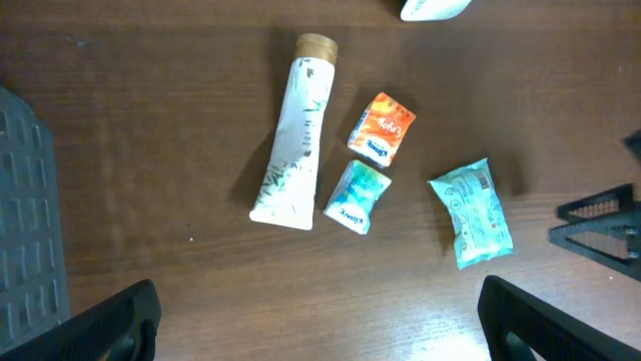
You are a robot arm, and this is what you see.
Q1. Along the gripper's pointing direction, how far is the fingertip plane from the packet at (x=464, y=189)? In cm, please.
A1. 28.3

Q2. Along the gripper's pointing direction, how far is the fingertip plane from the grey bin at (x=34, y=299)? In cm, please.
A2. 12.2

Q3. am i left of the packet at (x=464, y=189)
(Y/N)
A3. Y

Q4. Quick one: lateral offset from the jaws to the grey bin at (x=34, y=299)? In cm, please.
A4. left by 23.3

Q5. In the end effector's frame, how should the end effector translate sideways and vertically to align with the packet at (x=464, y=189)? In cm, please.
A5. right by 17.5, down by 11.1

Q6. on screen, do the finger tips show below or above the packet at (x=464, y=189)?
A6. below

